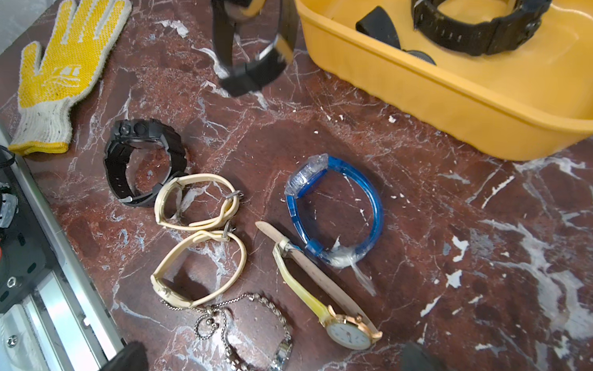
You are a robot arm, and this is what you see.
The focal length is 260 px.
What is the range offset of the surface at x=555, y=46 behind the worktop located at x=435, y=250? Tell me briefly.
3.5cm behind.
From where this photo was taken, how far away is the surface at x=166, y=222? Tell me briefly.
Roughly 22.0cm.
Looking at this photo, what's the depth of the yellow storage box located at x=435, y=99? Tell me briefly.
Close to 19.9cm.
camera to the surface at x=374, y=212 distance pls
Tell me briefly.
I'd say 20.5cm.
How far does the surface at x=397, y=96 lie from the point of view of this shot? Tell me briefly.
Looks like 22.4cm.
In the actual world, the yellow storage box located at x=435, y=99 is how far from the worktop located at x=435, y=250? Tell me briefly.
10.1cm or so.
